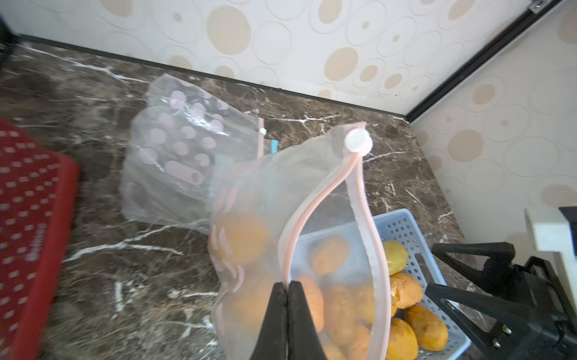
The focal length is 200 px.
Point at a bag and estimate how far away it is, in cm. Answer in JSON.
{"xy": [193, 135], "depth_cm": 37.7}
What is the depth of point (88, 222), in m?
0.32
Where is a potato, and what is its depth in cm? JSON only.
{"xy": [427, 325], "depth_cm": 37.2}
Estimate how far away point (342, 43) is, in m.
0.56
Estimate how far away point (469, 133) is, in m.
0.69
